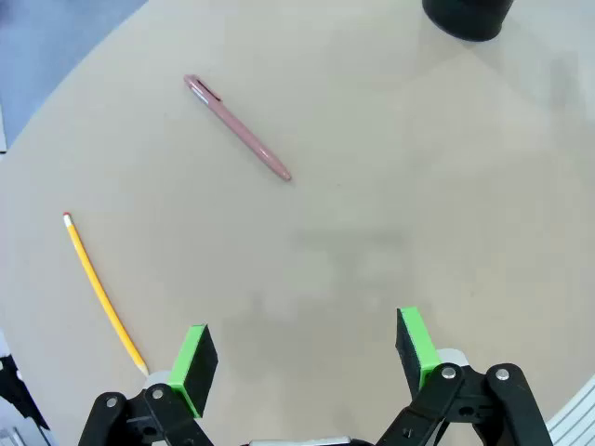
estimated depth of the reddish-brown pen at (237,126) (millimeters) = 268
depth reading for the spot at (42,107) (millimeters) = 319
direct distance the orange-yellow pencil at (103,294)–the reddish-brown pen at (237,126) (millimeters) = 194
